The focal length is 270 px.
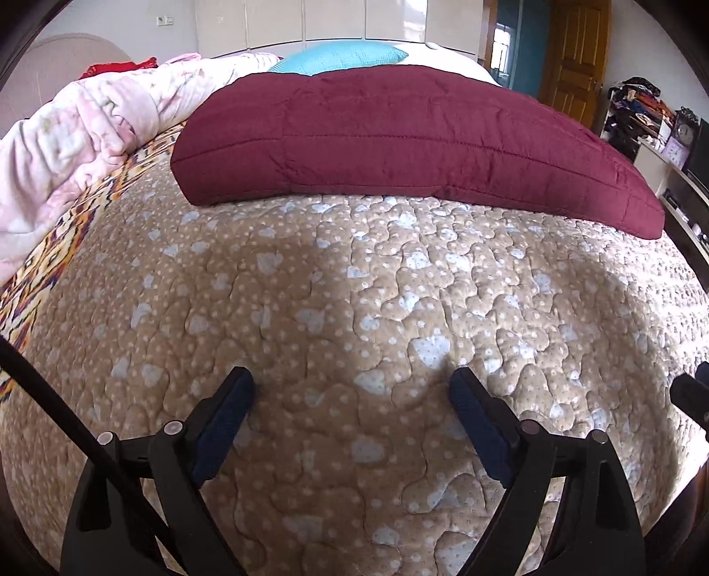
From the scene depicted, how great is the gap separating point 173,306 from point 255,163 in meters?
0.110

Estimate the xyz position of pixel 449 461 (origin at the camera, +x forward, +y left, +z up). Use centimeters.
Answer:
(8.9, -3.8, -6.5)

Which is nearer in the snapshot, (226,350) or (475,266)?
(226,350)

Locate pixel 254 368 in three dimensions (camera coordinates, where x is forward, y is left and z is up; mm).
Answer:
(116, 45, -32)

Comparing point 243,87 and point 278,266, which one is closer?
point 278,266

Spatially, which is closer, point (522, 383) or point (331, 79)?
point (522, 383)

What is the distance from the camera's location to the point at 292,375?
11.4 cm

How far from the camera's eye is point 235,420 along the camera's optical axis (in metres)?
0.086

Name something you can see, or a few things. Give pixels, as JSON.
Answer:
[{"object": "wooden door", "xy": [576, 58]}, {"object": "pink floral duvet", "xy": [89, 120]}, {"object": "patterned bedsheet", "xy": [53, 248]}, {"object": "teal pillow", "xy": [341, 58]}]

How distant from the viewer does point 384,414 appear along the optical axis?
0.103 metres

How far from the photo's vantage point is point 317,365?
0.387ft

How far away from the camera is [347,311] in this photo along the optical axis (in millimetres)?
137

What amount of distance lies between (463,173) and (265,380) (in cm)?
18.0

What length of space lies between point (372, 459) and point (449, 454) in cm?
3.1

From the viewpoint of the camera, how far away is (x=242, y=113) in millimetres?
155

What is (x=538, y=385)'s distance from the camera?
107mm

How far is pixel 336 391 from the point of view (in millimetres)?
110

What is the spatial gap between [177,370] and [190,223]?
134 mm
